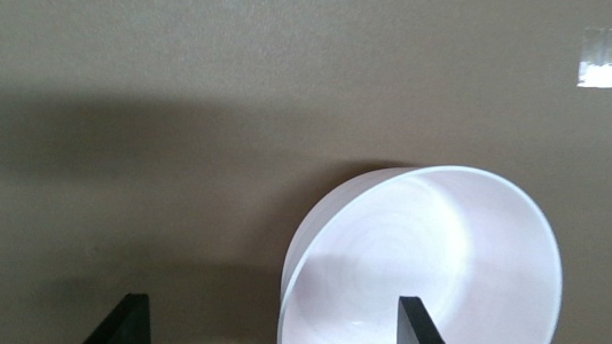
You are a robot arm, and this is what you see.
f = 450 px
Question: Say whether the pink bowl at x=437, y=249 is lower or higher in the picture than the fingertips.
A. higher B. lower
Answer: A. higher

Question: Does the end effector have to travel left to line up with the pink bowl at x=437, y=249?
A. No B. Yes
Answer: A. No

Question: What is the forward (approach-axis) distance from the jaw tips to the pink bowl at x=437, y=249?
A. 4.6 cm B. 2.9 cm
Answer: A. 4.6 cm

